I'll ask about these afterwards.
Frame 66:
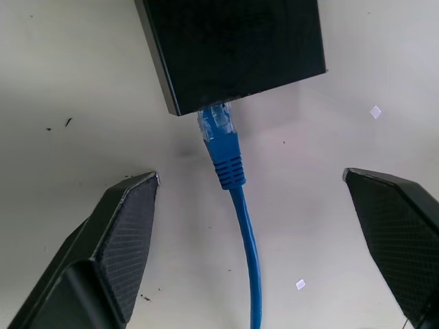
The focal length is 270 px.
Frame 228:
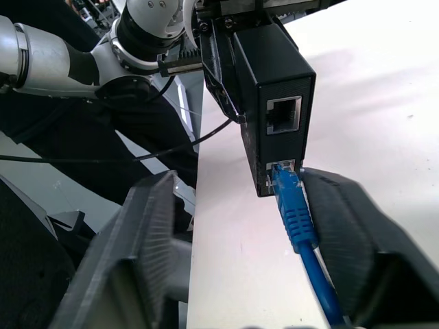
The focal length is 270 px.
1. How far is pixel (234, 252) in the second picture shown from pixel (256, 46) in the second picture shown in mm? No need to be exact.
187 millimeters
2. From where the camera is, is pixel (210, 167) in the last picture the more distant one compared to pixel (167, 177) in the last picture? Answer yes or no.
Yes
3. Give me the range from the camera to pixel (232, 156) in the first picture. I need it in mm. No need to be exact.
94 millimeters
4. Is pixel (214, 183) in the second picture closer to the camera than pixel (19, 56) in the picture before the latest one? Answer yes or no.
No
